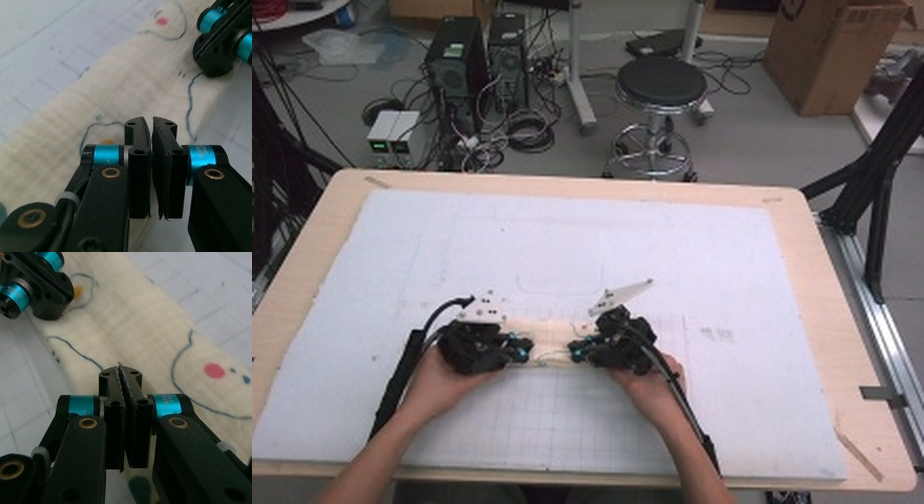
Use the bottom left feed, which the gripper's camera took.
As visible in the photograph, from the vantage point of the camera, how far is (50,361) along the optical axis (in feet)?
0.460

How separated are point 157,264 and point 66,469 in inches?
6.27

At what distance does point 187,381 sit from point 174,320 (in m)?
0.030

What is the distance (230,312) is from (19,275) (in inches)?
4.71

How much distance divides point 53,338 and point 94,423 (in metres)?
0.082

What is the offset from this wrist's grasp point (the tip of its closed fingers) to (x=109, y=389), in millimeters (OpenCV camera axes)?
(1, -3, -33)

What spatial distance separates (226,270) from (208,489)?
0.491 ft

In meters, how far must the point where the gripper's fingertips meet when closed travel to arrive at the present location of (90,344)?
0.025

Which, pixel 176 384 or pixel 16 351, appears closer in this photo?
pixel 176 384

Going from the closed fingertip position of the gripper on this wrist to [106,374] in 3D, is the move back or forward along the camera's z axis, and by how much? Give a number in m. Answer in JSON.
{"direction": "back", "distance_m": 0.021}

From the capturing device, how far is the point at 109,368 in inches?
4.15

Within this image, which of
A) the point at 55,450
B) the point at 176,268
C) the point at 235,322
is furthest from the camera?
the point at 176,268

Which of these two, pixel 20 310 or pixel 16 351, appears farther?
pixel 16 351

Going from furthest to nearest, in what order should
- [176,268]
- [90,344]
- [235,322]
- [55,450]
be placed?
[176,268] > [235,322] > [90,344] > [55,450]

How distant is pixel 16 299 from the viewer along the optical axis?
11.1 centimetres

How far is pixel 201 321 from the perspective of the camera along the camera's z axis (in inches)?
5.52

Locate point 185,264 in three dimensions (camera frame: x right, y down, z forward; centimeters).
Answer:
(4.0, -7.7, 16.3)

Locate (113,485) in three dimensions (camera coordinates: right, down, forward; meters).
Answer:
(-0.006, 0.048, 0.101)

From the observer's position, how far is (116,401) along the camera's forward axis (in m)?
0.072

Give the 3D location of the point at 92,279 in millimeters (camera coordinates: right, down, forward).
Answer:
(-22, -65, 149)

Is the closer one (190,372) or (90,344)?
(190,372)

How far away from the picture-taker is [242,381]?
0.089 m

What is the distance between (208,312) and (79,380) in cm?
8.9

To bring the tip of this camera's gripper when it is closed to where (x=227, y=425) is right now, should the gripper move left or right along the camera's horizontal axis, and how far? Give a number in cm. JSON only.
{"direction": "right", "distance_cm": 4.1}

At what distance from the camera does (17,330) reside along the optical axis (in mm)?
156

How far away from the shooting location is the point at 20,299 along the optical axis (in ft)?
0.370

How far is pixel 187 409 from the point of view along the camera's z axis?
75 millimetres
